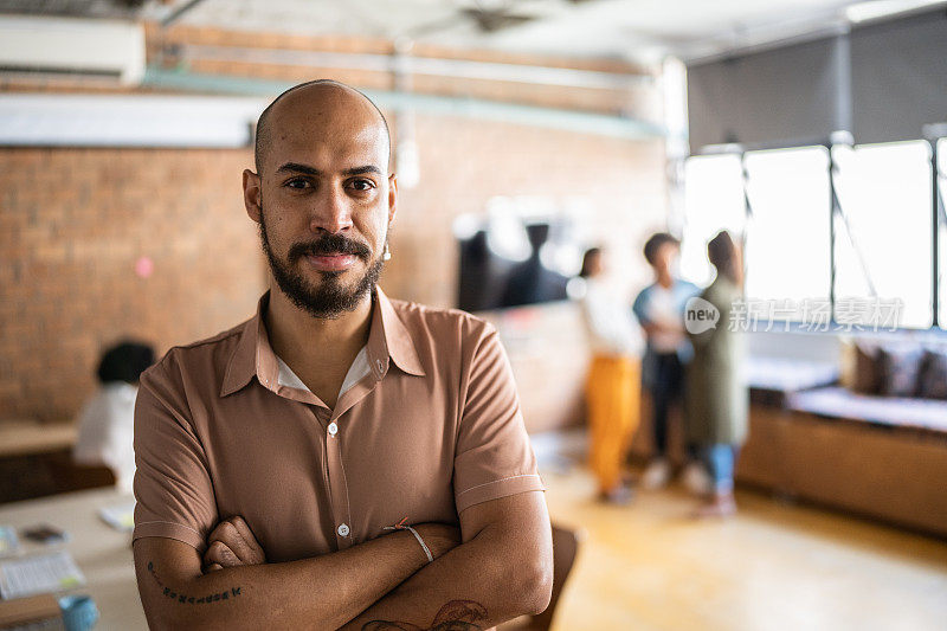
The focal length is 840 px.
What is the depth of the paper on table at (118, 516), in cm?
296.7
